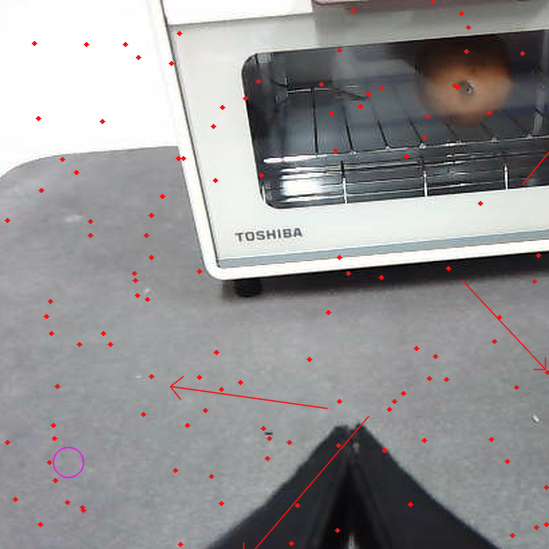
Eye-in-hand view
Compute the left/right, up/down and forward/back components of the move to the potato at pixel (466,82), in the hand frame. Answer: 2.5 inches right, 3.0 inches up and 10.2 inches forward, gripper frame.
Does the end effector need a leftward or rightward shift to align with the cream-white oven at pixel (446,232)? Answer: Right, no doubt.
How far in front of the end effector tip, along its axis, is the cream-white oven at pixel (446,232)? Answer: I'd say 10.9 inches.
